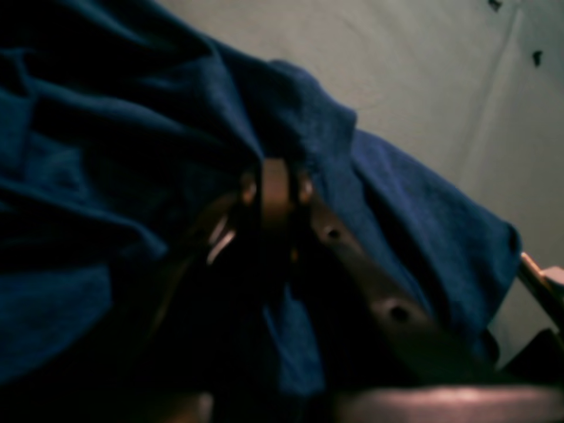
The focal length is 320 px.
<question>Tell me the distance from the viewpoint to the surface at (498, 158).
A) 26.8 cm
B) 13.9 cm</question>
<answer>A</answer>
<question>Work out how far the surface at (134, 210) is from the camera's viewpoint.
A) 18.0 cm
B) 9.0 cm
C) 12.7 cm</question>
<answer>C</answer>
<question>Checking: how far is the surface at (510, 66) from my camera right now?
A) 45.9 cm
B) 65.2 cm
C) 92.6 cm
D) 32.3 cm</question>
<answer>D</answer>
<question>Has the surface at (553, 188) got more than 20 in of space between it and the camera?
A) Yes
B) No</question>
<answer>B</answer>
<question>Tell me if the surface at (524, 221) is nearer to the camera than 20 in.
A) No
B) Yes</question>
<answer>B</answer>
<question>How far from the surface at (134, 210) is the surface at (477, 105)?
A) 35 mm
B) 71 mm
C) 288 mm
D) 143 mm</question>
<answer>C</answer>
